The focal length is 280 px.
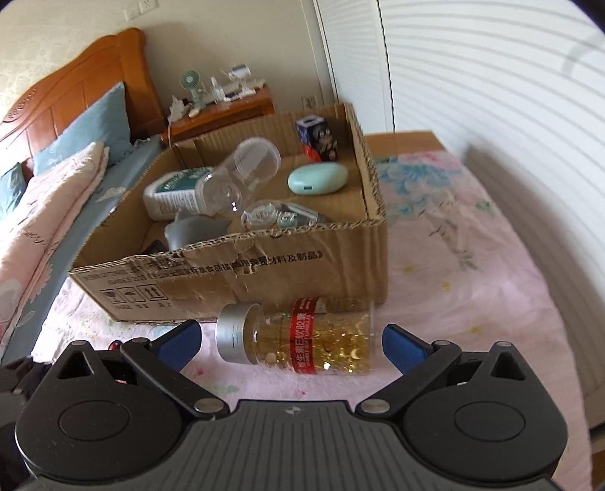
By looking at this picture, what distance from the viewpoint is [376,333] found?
0.176 meters

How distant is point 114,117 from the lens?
3.075ft

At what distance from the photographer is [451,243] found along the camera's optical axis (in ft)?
0.684

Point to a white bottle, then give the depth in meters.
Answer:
[174, 192], 0.265 meters

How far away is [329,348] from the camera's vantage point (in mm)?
143

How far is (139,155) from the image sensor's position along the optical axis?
0.959 m

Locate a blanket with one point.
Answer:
[45, 196]

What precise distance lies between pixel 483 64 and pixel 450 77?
0.338 feet

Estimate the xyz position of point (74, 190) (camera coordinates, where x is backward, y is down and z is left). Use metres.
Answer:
(-0.749, -0.241, 0.767)

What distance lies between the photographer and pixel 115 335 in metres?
0.230

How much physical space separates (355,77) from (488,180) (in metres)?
0.779

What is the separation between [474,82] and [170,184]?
17.91 inches

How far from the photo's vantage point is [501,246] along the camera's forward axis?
0.188 metres

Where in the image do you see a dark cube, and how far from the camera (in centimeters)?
(317,136), 29.3 centimeters

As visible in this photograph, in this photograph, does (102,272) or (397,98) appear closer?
(102,272)

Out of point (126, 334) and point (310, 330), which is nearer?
point (310, 330)

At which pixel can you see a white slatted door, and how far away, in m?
(491, 94), 0.278 m

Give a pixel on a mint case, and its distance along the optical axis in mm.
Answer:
(317, 177), 254 mm

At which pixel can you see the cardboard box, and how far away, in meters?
(264,264), 0.160 meters

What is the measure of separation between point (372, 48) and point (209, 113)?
688mm

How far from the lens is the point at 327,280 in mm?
165

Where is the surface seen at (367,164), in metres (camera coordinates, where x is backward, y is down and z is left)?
(-0.179, -0.064, -0.051)

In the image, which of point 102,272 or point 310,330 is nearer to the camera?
point 310,330
